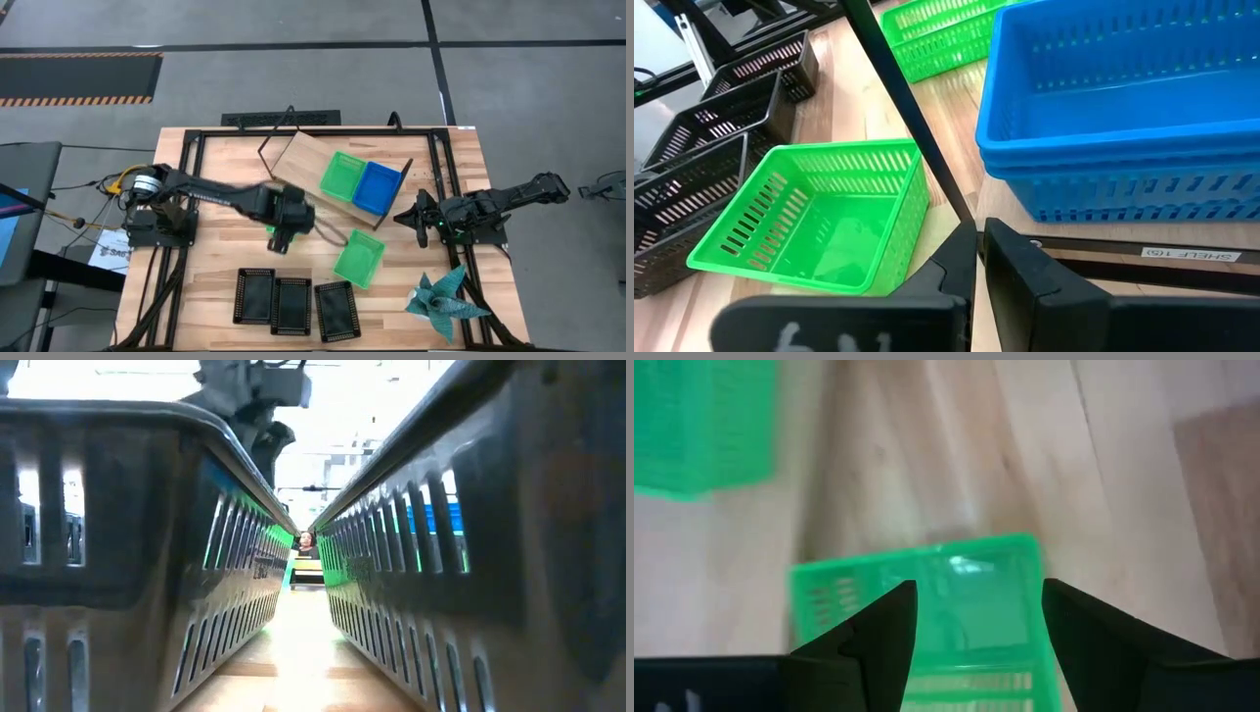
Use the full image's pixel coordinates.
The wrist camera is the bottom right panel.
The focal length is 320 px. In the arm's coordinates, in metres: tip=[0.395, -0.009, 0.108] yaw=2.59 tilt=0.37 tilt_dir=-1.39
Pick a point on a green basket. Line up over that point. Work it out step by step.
Green basket: at (957, 603)
Where the gripper would land: (1004, 558)
Error right in the picture: about -0.031 m
Error up in the picture: about -0.032 m
Picture right, in the arm's axes = (cos(yaw), sin(yaw)) = (cos(2.59), sin(2.59)) = (-0.852, 0.524)
Picture up, in the arm's axes = (-sin(yaw), cos(yaw)) = (-0.524, -0.852)
Move = error right * picture right + error up * picture up = -0.031 * (-0.852, 0.524) + (-0.032) * (-0.524, -0.852) = (0.043, 0.011) m
Target = tip + move = (0.395, -0.009) + (0.043, 0.011) = (0.438, 0.002) m
Length of the move = sqrt(0.043^2 + 0.011^2) = 0.044 m
Lined up before moving (within 0.02 m)? 0.044 >= 0.02, so no
